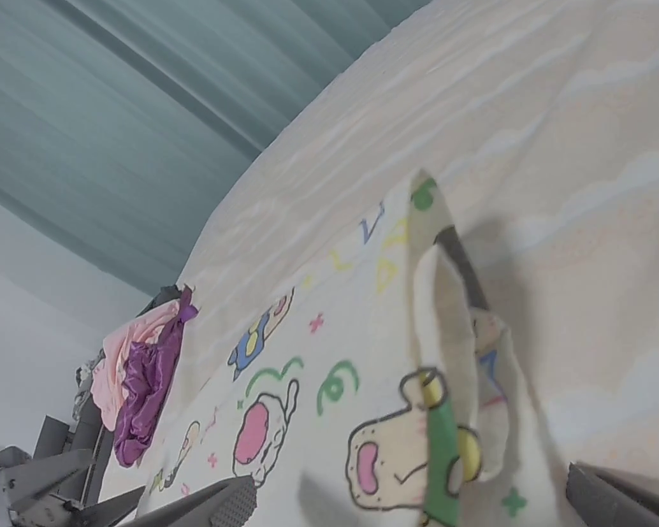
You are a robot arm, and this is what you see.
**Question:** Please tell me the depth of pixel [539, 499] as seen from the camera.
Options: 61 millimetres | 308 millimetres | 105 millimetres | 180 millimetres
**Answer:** 61 millimetres

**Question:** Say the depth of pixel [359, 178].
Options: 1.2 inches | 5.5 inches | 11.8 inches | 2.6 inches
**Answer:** 11.8 inches

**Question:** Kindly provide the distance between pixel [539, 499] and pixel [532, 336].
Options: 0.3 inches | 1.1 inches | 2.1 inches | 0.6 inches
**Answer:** 2.1 inches

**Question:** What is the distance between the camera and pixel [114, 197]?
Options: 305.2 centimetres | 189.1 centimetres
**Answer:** 189.1 centimetres

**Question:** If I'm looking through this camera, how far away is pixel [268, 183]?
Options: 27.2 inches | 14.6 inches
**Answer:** 27.2 inches

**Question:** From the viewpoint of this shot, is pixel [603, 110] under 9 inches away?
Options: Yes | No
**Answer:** Yes

